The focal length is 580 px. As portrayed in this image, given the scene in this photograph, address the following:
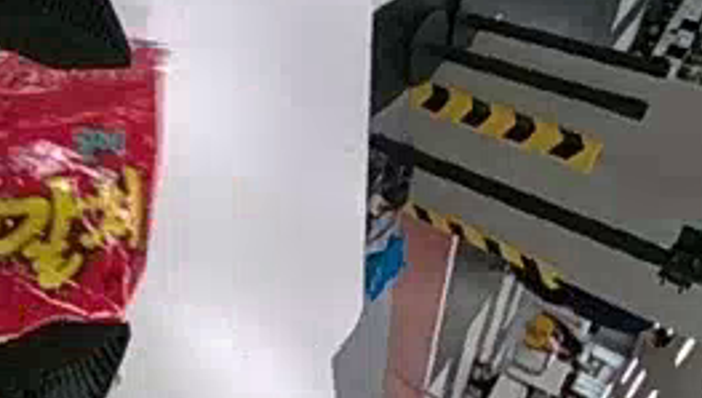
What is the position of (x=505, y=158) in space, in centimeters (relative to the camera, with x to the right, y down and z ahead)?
(65.0, -17.0, 247.1)

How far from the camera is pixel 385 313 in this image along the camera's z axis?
11.575ft

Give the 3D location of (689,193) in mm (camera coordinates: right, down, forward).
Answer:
(1196, -20, 2083)

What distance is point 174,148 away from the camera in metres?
0.380

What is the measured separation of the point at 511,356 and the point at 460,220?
837.3cm

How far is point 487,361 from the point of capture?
8891 millimetres

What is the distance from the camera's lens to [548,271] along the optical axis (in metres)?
2.611

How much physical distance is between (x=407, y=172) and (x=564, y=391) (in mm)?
9941

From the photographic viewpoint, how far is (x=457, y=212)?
8.999ft

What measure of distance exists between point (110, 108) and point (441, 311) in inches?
181.70

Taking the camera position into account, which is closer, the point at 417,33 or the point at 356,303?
the point at 356,303

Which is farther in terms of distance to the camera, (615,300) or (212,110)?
(615,300)

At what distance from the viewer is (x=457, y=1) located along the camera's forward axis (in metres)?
2.571

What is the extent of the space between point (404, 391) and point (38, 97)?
17.087 feet

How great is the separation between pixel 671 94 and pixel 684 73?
795.2cm

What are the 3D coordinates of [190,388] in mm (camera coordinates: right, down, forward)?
(-143, 169, 510)

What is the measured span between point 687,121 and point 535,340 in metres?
8.615

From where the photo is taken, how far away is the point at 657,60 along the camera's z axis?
2.338m

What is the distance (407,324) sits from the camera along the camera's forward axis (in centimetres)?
434.5

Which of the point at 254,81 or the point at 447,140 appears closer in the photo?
the point at 254,81

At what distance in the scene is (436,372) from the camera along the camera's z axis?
18.895 feet

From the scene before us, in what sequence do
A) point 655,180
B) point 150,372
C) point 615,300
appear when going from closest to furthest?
point 150,372, point 655,180, point 615,300

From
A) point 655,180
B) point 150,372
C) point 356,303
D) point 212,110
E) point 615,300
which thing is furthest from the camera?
point 615,300
